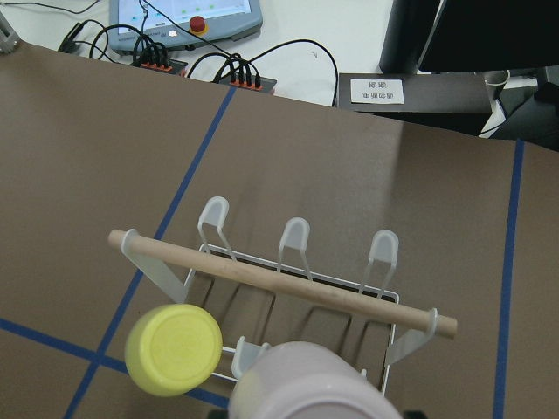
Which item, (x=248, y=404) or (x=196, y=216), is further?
(x=196, y=216)

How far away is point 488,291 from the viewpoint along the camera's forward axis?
0.443 metres

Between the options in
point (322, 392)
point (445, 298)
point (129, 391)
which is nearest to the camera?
point (322, 392)

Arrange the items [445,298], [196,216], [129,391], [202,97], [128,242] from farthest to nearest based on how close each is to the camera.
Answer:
[202,97], [196,216], [445,298], [129,391], [128,242]

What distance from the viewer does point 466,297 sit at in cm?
44.0

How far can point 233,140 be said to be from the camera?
55.2cm

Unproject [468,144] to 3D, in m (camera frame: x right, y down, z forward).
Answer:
(0.248, -0.084, 0.532)

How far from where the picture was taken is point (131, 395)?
0.407 meters

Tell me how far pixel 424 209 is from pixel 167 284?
0.311m

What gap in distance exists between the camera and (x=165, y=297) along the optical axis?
0.452 m

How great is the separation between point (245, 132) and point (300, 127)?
0.250 ft

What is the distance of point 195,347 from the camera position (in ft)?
0.909

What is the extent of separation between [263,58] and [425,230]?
1.536 ft

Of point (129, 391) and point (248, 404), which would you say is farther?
point (129, 391)

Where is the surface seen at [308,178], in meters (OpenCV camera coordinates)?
(0.036, -0.038, 0.519)

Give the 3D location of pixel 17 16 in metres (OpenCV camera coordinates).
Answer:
(-0.560, -0.410, 0.855)

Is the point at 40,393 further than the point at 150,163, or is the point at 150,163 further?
the point at 150,163

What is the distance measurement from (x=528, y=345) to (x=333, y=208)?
0.252 m

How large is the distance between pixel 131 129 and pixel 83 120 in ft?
0.248

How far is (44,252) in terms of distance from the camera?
48.5cm

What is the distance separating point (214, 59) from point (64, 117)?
29.9 centimetres

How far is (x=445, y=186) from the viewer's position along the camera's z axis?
505 mm

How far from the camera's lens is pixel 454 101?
61.2 centimetres
